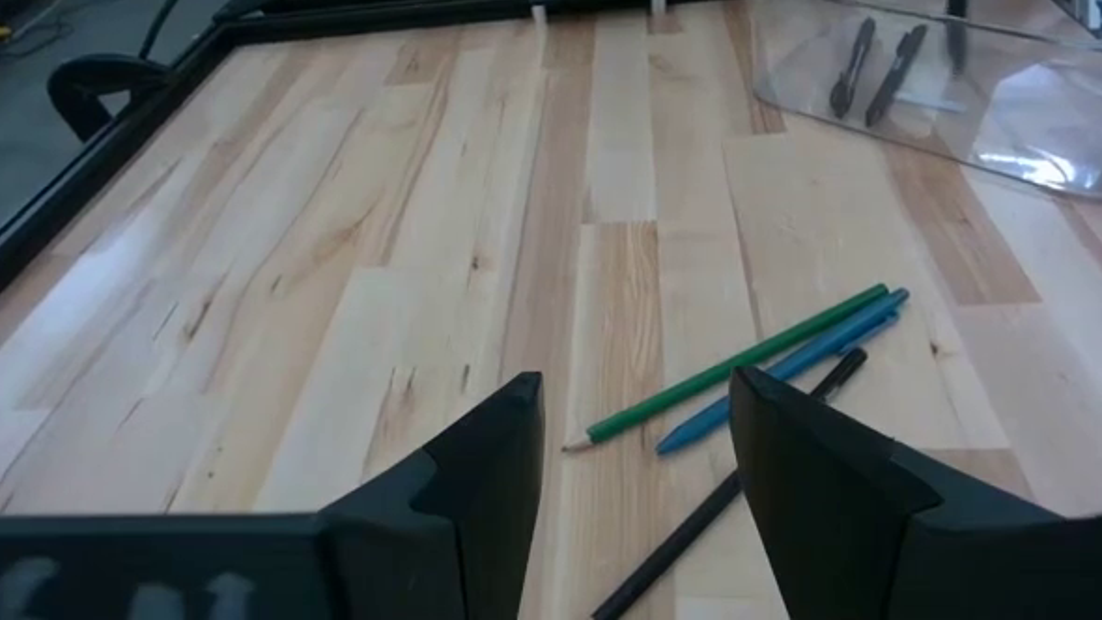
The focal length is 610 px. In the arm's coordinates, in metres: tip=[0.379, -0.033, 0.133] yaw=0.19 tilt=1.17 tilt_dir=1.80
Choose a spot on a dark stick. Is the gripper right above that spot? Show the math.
Dark stick: at (628, 592)
Where the gripper would land: below the picture
Error right in the picture ≈ -0.006 m
Error up in the picture ≈ 0.016 m
Picture right, in the arm's axes = (cos(yaw), sin(yaw)) = (cos(0.19), sin(0.19)) = (0.982, 0.189)
Picture up, in the arm's axes = (-sin(yaw), cos(yaw)) = (-0.189, 0.982)
Move = error right * picture right + error up * picture up = -0.006 * (0.982, 0.189) + 0.016 * (-0.189, 0.982) = (-0.009, 0.015) m
Target = tip + move = (0.379, -0.033) + (-0.009, 0.015) = (0.370, -0.018) m
Length of the move = sqrt((-0.009)^2 + 0.015^2) = 0.017 m
Lined up (within 0.02 m)? 0.017 < 0.02, so yes
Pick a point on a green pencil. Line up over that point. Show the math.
Green pencil: at (830, 318)
Where the gripper would land: below the picture
Error right in the picture ≈ 0.098 m
Error up in the picture ≈ 0.133 m
Picture right, in the arm's axes = (cos(yaw), sin(yaw)) = (cos(0.19), sin(0.19)) = (0.982, 0.189)
Picture up, in the arm's axes = (-sin(yaw), cos(yaw)) = (-0.189, 0.982)
Move = error right * picture right + error up * picture up = 0.098 * (0.982, 0.189) + 0.133 * (-0.189, 0.982) = (0.071, 0.149) m
Target = tip + move = (0.379, -0.033) + (0.071, 0.149) = (0.450, 0.116) m
Length of the move = sqrt(0.071^2 + 0.149^2) = 0.165 m
Lined up before the move (within 0.02 m)? 0.165 >= 0.02, so no
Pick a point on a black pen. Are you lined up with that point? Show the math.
Black pen: at (914, 40)
Where the gripper would land: below the picture
Error right in the picture ≈ 0.170 m
Error up in the picture ≈ 0.267 m
Picture right, in the arm's axes = (cos(yaw), sin(yaw)) = (cos(0.19), sin(0.19)) = (0.982, 0.189)
Picture up, in the arm's axes = (-sin(yaw), cos(yaw)) = (-0.189, 0.982)
Move = error right * picture right + error up * picture up = 0.170 * (0.982, 0.189) + 0.267 * (-0.189, 0.982) = (0.116, 0.294) m
Target = tip + move = (0.379, -0.033) + (0.116, 0.294) = (0.495, 0.261) m
Length of the move = sqrt(0.116^2 + 0.294^2) = 0.316 m
Lined up (within 0.02 m)? 0.316 >= 0.02, so no
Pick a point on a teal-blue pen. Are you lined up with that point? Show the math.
Teal-blue pen: at (876, 314)
Where the gripper would land: below the picture
Error right in the picture ≈ 0.118 m
Error up in the picture ≈ 0.131 m
Picture right, in the arm's axes = (cos(yaw), sin(yaw)) = (cos(0.19), sin(0.19)) = (0.982, 0.189)
Picture up, in the arm's axes = (-sin(yaw), cos(yaw)) = (-0.189, 0.982)
Move = error right * picture right + error up * picture up = 0.118 * (0.982, 0.189) + 0.131 * (-0.189, 0.982) = (0.091, 0.151) m
Target = tip + move = (0.379, -0.033) + (0.091, 0.151) = (0.470, 0.118) m
Length of the move = sqrt(0.091^2 + 0.151^2) = 0.176 m
Lined up (within 0.02 m)? 0.176 >= 0.02, so no
